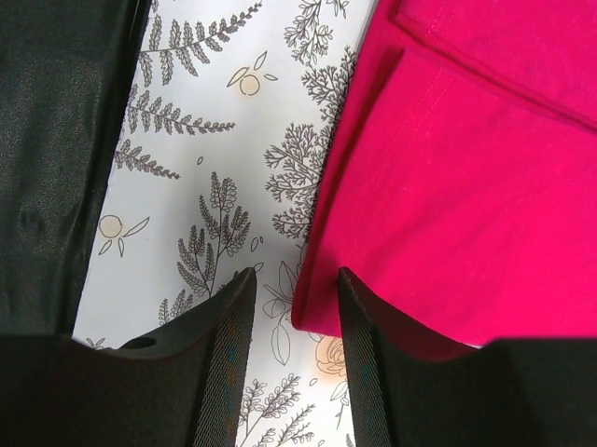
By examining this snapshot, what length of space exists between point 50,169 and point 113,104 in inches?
1.21

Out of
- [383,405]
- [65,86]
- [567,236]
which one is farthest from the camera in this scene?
[567,236]

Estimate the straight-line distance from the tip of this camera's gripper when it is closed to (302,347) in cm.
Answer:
4.1

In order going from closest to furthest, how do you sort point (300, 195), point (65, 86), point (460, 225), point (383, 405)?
1. point (383, 405)
2. point (65, 86)
3. point (300, 195)
4. point (460, 225)

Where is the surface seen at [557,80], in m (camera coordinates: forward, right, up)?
(0.164, 0.117, 0.067)

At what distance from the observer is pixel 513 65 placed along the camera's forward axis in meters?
0.156

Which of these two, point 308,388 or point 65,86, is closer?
point 65,86

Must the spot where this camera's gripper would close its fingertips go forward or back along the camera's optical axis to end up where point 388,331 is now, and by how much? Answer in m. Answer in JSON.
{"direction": "back", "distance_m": 0.067}

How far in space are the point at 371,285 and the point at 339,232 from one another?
31mm

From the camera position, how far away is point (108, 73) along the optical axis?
123 mm

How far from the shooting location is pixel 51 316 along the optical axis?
137 millimetres

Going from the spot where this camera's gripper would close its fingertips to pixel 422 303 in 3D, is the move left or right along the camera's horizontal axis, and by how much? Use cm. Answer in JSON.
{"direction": "right", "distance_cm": 6.0}

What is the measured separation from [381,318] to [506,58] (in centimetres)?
13.2

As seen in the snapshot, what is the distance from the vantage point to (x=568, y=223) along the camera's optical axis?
0.621ft

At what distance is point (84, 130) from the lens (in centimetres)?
12.5

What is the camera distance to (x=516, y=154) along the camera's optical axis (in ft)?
0.551

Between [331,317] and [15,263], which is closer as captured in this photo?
[15,263]

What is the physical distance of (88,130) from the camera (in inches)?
4.94

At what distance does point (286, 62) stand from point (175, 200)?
0.218ft

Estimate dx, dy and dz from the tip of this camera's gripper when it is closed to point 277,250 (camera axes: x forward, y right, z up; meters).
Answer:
(0.004, -0.008, 0.010)

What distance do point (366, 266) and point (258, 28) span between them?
0.338 feet

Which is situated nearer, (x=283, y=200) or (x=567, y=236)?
(x=283, y=200)

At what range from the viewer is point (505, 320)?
19.2 centimetres

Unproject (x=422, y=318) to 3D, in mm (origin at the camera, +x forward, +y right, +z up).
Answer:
(175, 59, -44)

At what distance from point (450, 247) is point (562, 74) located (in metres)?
0.093

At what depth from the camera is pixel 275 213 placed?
5.88 inches

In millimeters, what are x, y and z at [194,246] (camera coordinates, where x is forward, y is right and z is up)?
(144, -41, -7)
